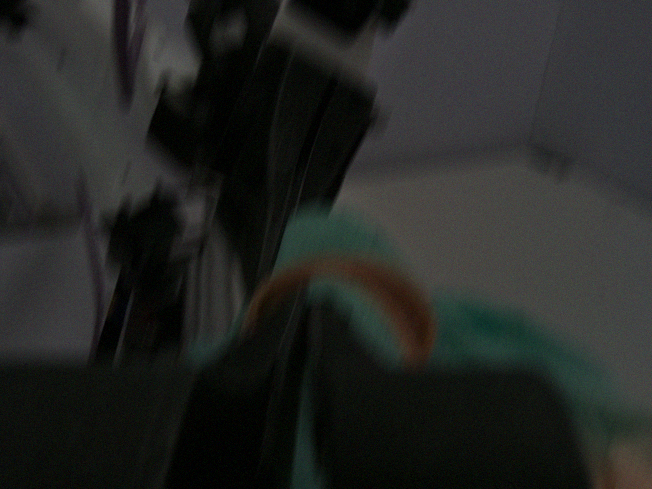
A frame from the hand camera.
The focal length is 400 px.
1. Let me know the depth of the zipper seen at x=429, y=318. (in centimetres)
16.1cm
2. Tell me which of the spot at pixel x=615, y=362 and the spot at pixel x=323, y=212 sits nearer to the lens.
the spot at pixel x=323, y=212
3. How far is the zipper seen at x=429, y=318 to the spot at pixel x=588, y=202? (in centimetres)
70.3cm
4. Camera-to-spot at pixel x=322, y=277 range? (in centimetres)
14.5cm
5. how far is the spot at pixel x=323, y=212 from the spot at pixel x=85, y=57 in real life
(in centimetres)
29.1cm
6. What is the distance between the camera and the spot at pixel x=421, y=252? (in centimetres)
60.8cm
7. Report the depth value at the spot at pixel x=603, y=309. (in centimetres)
48.8cm
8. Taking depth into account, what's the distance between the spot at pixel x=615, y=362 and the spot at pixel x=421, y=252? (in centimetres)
27.5cm
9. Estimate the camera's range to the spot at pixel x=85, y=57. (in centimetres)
33.4cm
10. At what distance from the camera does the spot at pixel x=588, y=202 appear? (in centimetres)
70.8cm
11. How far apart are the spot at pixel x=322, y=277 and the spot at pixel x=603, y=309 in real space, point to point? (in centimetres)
49.1cm
